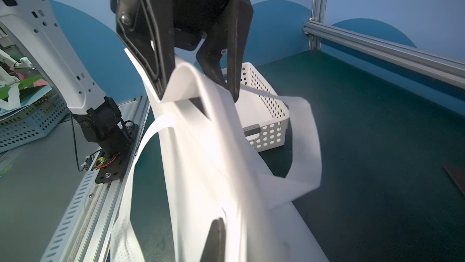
Q: Compute the distance from the fingertips to the white perforated basket seen at [262, 113]. [m] Reply in plain English.
A: Straight-line range from the fingertips to the white perforated basket seen at [262, 113]: 0.413 metres.
